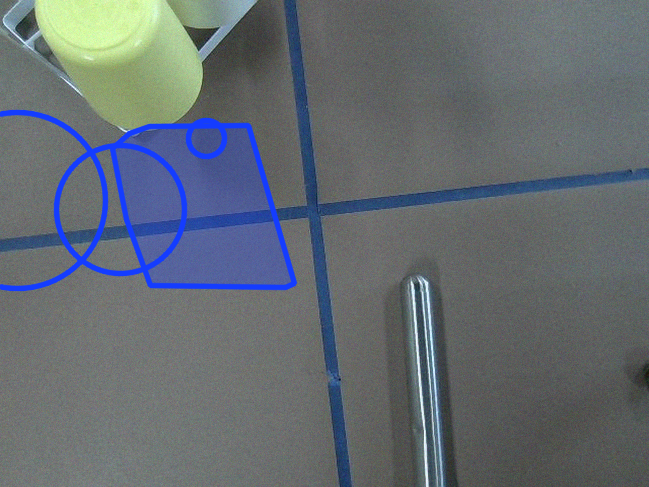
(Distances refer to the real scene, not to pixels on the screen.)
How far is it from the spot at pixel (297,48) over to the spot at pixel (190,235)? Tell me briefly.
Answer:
About 17.3 cm.
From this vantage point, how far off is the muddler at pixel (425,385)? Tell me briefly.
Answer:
It's 36.6 cm away.
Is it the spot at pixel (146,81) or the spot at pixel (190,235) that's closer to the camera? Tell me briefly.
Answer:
Looks like the spot at pixel (146,81).
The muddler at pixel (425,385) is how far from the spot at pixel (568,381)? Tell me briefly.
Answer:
I get 12.2 cm.
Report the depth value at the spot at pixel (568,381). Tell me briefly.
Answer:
About 38.4 cm.
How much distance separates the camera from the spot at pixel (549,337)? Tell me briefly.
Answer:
Around 38.4 cm.
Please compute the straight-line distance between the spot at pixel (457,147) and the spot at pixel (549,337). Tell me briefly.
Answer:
17.1 cm or so.
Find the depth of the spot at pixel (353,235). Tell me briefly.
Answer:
About 37.9 cm.
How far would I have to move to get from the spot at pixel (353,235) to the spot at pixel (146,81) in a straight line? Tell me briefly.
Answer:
The distance is about 19.3 cm.
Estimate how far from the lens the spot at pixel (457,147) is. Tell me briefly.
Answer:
About 38.3 cm.
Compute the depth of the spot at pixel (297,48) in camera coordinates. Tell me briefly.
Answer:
37.9 cm from the camera.
